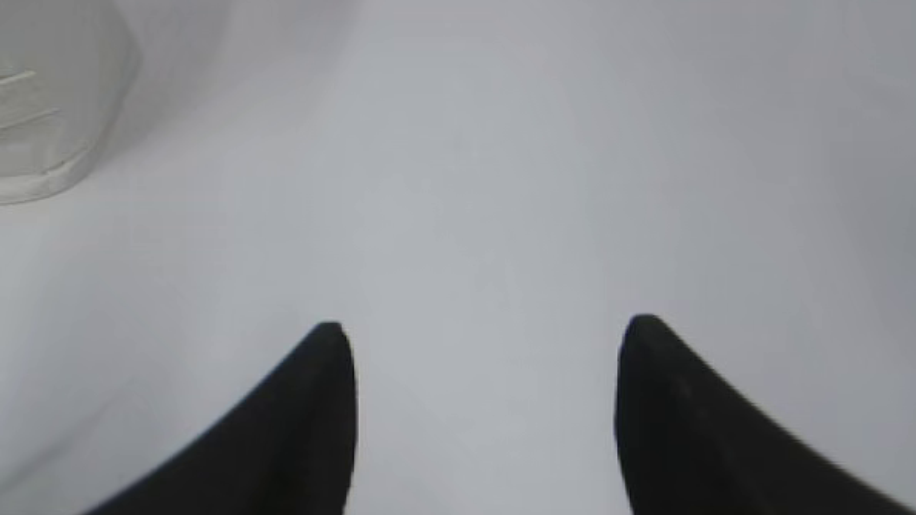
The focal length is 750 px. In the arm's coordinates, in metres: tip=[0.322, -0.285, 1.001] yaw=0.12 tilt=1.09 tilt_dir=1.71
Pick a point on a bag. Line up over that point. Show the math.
Bag: pixel (45, 68)
Going straight down, the gripper lands: below the picture
Gap right in the picture ~ -0.206 m
Gap up in the picture ~ 0.224 m
Picture right, in the arm's axes = (cos(yaw), sin(yaw)) = (cos(0.12), sin(0.12)) = (0.993, 0.120)
Picture up, in the arm's axes = (-sin(yaw), cos(yaw)) = (-0.120, 0.993)
Move = gap right * picture right + gap up * picture up = -0.206 * (0.993, 0.120) + 0.224 * (-0.120, 0.993) = (-0.231, 0.198) m
New position = tip + move = (0.322, -0.285) + (-0.231, 0.198) = (0.091, -0.087) m
Distance to move = sqrt((-0.231)**2 + 0.198**2) = 0.304 m
Lined up already (within 0.02 m)? 0.304 >= 0.02, so no
